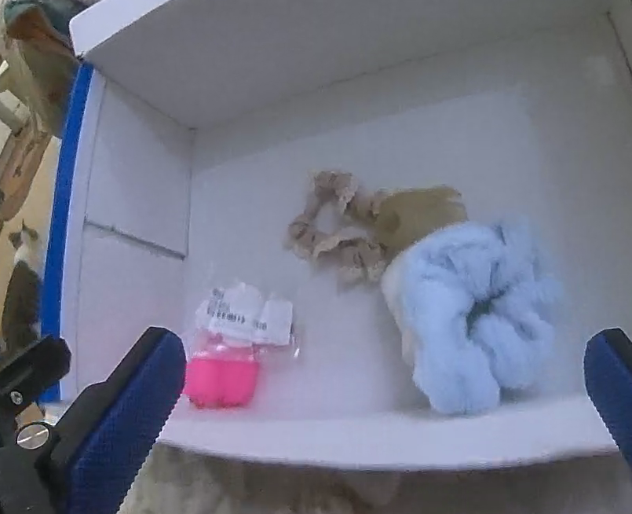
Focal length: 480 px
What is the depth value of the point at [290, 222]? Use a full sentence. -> In camera coordinates, the point at [290, 222] has a depth of 318 mm.
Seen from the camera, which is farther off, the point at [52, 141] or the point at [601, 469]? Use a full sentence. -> Of the two, the point at [52, 141] and the point at [601, 469], the farther is the point at [52, 141].
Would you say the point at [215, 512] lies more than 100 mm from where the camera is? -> Yes.
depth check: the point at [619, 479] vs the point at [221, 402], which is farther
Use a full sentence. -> Ranking the point at [619, 479] and the point at [221, 402] by depth, the farther comes out as the point at [221, 402].
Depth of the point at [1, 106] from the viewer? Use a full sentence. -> The point at [1, 106] has a depth from the camera of 2330 mm.
